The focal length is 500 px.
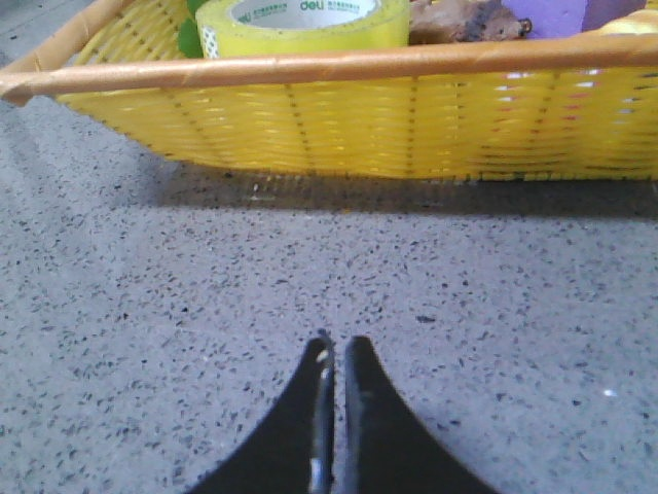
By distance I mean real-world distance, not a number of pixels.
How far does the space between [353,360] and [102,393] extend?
0.099 m

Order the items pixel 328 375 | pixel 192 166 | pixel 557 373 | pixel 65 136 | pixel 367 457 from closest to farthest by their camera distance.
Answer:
pixel 367 457 → pixel 328 375 → pixel 557 373 → pixel 192 166 → pixel 65 136

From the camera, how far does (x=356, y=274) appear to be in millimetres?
190

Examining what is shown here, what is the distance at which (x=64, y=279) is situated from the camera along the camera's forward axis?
200 mm

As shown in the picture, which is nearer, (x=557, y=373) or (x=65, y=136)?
(x=557, y=373)

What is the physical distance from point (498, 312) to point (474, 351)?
0.063 feet

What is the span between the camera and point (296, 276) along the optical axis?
0.192 m

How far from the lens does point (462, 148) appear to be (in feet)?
0.667

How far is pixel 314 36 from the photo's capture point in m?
0.228

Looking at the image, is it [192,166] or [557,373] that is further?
[192,166]

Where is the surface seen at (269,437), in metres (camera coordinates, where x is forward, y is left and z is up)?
(0.075, 0.009, -0.030)

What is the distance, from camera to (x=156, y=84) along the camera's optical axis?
18.1 centimetres

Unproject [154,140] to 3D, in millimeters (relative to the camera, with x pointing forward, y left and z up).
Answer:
(224, 79, 42)

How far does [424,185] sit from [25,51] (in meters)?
0.378

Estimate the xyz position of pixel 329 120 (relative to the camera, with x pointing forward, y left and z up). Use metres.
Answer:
(0.195, 0.001, 0.045)

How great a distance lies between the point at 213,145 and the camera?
0.221 metres

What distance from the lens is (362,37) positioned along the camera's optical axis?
23.3 centimetres

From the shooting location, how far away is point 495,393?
0.487ft

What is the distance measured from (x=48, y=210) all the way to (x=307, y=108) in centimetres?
13.6

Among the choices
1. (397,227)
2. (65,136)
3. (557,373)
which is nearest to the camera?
(557,373)

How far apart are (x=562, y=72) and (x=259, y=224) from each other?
5.05 inches

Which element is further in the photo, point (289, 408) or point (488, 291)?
point (488, 291)
